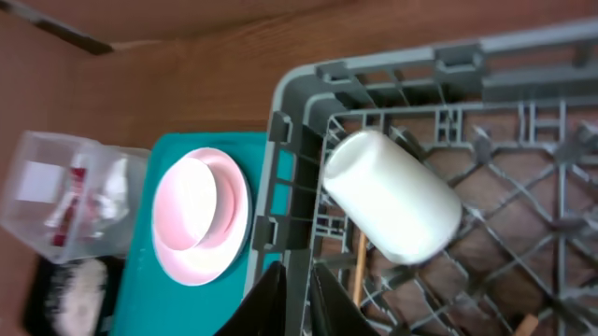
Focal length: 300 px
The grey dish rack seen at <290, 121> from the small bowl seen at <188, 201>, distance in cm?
23.5 centimetres
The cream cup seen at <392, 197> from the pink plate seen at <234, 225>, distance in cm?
23.8 centimetres
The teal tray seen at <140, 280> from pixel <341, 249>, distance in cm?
35.0 centimetres
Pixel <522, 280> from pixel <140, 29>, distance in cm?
73.7 centimetres
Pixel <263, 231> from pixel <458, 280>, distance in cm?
17.1 centimetres
